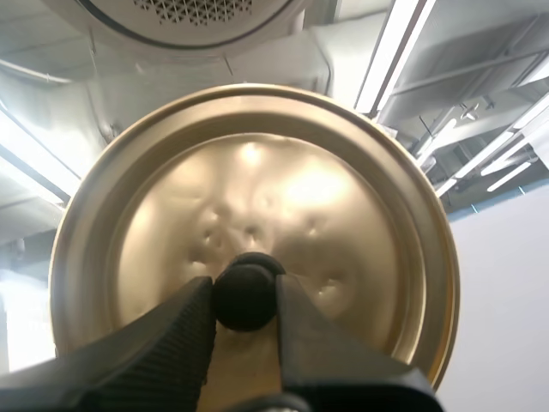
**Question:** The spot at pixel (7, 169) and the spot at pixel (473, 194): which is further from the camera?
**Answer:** spot at pixel (473, 194)

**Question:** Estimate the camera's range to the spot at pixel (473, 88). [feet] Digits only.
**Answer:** 8.3

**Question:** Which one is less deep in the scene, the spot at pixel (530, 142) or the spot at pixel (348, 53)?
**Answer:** spot at pixel (348, 53)

